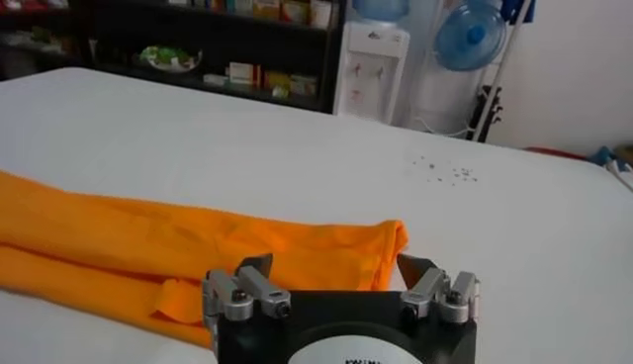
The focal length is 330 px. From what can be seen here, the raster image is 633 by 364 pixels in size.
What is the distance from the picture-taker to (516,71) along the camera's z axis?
1714 mm

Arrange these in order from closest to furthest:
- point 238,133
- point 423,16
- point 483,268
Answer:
point 483,268 → point 238,133 → point 423,16

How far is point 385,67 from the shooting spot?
1501 mm

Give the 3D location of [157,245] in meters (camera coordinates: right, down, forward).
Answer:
(-0.160, 0.059, 0.321)

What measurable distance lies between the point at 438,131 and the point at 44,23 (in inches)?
103.28

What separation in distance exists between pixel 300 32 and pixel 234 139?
4.824 ft

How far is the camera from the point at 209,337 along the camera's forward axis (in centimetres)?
25.3

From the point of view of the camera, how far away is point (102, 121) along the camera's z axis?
566 millimetres

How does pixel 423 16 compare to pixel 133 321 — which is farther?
pixel 423 16

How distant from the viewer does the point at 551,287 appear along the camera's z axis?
0.347 m

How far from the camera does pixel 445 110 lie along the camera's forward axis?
74.23 inches

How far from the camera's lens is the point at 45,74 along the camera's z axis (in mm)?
737

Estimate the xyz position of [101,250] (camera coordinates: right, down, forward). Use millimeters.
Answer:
(-203, 60, 302)

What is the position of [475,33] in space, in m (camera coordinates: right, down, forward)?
(0.604, -0.594, 1.267)

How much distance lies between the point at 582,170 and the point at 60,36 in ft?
9.252

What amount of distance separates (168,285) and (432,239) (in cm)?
28.8

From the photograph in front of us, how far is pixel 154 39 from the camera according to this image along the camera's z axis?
6.625 ft

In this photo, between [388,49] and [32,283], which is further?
[388,49]

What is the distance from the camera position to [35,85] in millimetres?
672

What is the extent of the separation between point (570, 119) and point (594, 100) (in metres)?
0.133

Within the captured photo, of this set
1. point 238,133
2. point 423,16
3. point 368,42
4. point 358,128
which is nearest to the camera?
point 238,133

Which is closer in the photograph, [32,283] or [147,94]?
[32,283]

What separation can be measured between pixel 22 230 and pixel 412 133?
0.610m
